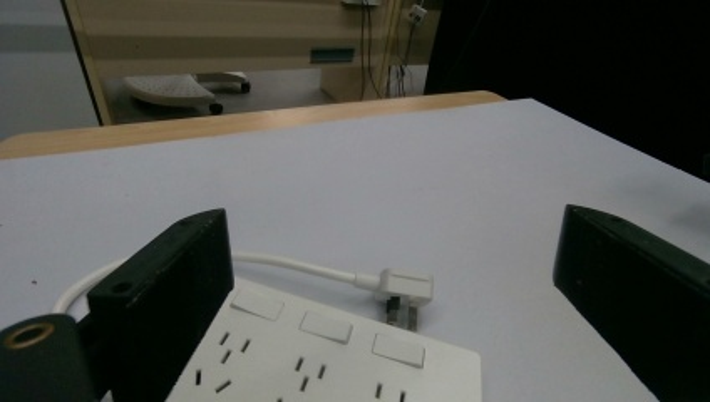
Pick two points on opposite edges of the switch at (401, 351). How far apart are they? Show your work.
True span ≈ 2.9 cm
Edges: (373, 343), (423, 357)
Span in the image = √((423 − 373)² + (357 − 343)²) = 52 px
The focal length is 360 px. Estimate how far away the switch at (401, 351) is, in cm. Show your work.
Distance from the camera = focal length × true span ÷ span in the image = 360 × 2.9 ÷ 52 = 20.1 cm
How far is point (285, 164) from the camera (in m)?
0.39
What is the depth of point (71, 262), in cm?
25.4
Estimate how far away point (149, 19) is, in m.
1.18
